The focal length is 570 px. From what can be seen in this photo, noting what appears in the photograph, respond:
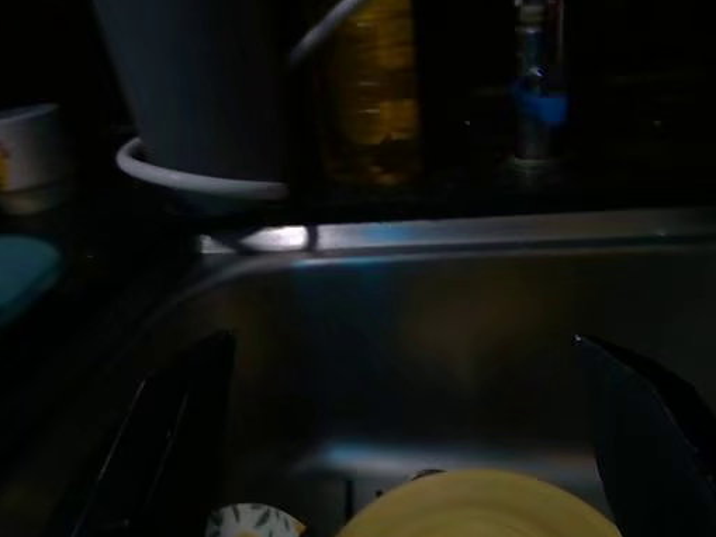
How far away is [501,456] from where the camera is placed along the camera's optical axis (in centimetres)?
43.9

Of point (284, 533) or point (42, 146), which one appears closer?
point (284, 533)

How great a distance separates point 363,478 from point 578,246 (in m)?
0.244

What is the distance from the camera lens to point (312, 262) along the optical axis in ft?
1.368

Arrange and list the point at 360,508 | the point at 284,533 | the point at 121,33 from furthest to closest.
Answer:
the point at 360,508 → the point at 121,33 → the point at 284,533

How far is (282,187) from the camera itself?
0.405 meters

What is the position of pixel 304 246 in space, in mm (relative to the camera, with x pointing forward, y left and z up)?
(429, 41, 17)

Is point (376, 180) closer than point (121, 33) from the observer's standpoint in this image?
No

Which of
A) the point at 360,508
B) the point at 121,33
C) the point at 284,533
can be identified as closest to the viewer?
the point at 284,533

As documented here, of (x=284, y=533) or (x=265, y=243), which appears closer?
(x=284, y=533)

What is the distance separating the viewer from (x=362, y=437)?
1.505ft

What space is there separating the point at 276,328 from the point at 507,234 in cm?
18.1

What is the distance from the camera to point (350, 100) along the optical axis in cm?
43.9

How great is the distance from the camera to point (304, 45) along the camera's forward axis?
41.3 centimetres

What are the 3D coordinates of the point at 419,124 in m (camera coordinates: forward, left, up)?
(0.442, -0.048, 0.112)

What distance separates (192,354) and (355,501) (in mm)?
387

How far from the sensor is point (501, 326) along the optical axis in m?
0.403

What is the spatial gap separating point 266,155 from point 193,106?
0.204 feet

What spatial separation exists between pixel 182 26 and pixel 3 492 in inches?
11.13

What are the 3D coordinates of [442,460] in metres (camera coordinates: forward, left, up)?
(0.444, -0.066, -0.150)

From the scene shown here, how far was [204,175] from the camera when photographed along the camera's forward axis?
15.97 inches

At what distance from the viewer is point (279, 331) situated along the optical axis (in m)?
0.426

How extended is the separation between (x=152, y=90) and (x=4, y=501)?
0.864 ft
